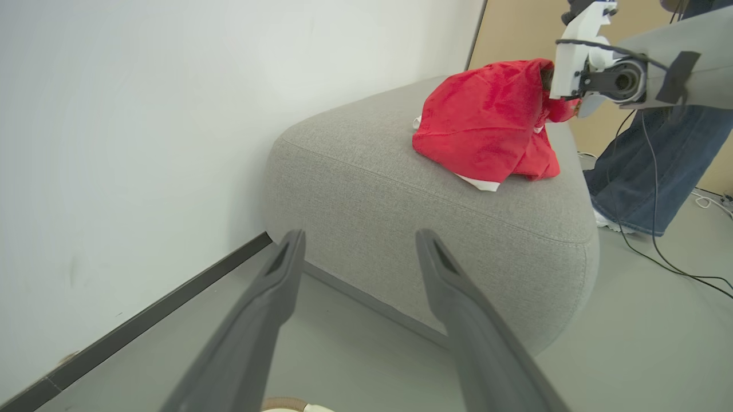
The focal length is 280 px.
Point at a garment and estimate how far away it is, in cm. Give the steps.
Pixel: (487, 110)
Edges: (480, 68), (506, 177)
Size in the image = √((506 - 480)² + (177 - 68)²) = 112 px
True size ≈ 14.4 cm
Distance from the camera = focal length × true size / size in the image = 280 × 14.4 / 112 = 36.0 cm
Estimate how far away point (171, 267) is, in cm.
51.9
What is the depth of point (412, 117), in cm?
54.8
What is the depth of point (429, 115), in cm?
41.3
